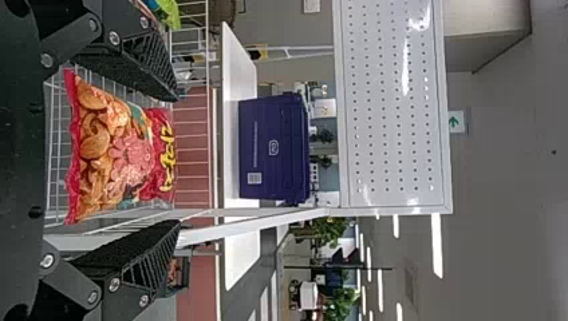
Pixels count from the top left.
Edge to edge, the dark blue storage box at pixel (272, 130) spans 33.4 cm.
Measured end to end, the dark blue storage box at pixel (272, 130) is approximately 49.8 cm.
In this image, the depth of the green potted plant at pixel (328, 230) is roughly 884.6 cm.
